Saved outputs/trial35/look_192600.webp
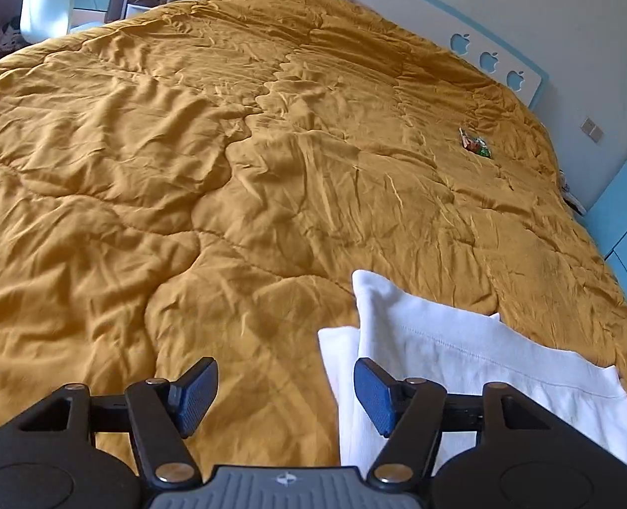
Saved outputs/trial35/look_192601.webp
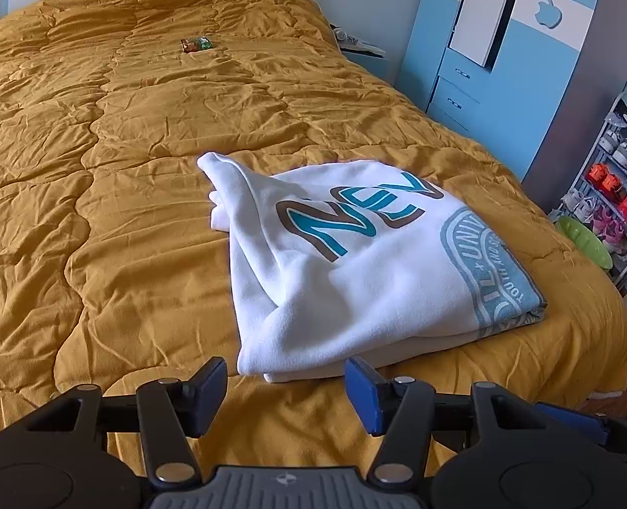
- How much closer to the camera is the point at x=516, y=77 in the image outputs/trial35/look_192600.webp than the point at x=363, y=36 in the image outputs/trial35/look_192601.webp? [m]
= 0.459
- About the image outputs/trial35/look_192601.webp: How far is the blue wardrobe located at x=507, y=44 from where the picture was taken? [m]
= 1.360
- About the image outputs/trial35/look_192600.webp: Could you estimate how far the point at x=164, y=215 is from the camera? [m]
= 0.291
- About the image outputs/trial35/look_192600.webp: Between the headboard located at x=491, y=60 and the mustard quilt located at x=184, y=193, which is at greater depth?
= headboard
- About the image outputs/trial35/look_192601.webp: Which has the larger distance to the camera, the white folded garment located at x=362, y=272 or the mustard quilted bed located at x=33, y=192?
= mustard quilted bed
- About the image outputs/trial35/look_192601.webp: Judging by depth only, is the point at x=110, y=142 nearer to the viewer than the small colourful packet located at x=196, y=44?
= yes
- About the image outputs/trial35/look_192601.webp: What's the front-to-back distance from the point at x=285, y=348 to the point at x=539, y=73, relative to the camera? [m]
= 1.056
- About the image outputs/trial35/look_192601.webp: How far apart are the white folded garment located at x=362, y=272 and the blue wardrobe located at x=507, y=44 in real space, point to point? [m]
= 1.726
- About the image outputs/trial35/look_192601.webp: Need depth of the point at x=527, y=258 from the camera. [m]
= 0.413
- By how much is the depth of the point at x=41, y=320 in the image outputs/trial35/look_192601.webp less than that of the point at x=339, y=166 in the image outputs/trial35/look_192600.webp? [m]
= 0.238
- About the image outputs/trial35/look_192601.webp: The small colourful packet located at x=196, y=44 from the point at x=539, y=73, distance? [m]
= 1.382
